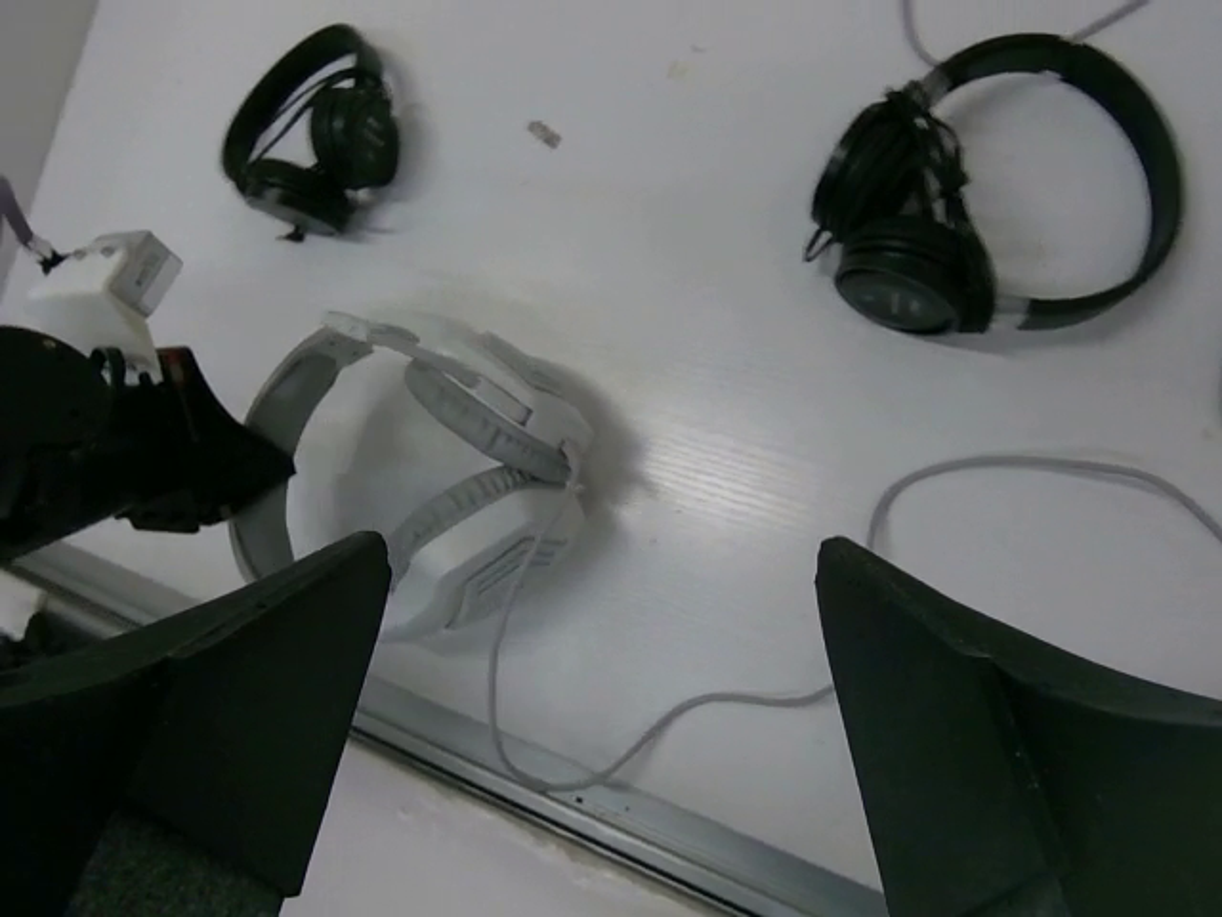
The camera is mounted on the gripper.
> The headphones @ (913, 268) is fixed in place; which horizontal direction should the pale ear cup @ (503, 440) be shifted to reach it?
Right
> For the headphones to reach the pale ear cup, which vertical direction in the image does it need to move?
Down
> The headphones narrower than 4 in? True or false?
False
